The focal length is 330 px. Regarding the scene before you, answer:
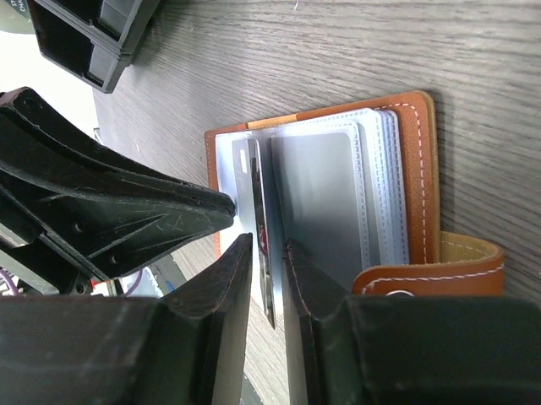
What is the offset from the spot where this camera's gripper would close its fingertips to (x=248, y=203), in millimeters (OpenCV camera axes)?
(-9, -17, 18)

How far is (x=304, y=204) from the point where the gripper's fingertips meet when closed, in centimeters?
2.8

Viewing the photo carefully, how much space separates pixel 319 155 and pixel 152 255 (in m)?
0.123

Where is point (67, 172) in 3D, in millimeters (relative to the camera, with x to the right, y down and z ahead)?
(-94, -14, 150)

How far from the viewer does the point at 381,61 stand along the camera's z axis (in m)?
0.103

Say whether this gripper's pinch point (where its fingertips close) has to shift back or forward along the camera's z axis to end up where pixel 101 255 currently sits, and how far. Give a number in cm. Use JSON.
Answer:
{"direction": "forward", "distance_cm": 3.3}

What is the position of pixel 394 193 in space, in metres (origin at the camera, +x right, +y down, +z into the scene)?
(0.037, -0.003, 0.099)

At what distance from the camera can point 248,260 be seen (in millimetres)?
113

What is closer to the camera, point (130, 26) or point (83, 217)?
point (83, 217)

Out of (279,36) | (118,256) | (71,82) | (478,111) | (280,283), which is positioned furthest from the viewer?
(71,82)

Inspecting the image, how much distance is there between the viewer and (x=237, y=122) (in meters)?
0.187

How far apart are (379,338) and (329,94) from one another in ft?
0.354

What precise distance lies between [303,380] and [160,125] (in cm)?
29.5

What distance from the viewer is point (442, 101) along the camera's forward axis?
90 mm

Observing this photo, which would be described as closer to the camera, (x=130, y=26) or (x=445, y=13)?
(x=445, y=13)

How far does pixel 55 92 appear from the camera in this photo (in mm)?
655

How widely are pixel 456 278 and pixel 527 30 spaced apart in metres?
0.057

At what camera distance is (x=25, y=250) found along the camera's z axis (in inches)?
6.40

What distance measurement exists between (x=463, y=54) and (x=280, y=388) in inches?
8.66

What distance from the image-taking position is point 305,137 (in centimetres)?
12.4

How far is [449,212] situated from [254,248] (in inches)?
3.74

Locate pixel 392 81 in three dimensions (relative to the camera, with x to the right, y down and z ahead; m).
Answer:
(0.037, -0.037, 0.101)

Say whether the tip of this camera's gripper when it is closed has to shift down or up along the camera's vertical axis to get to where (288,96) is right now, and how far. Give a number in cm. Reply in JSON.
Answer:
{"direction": "up", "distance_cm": 6.4}

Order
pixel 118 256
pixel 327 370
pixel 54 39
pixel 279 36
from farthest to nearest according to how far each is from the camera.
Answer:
1. pixel 54 39
2. pixel 118 256
3. pixel 279 36
4. pixel 327 370

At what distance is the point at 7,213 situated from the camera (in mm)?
144

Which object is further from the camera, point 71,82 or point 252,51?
point 71,82

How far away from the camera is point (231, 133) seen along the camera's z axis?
179mm
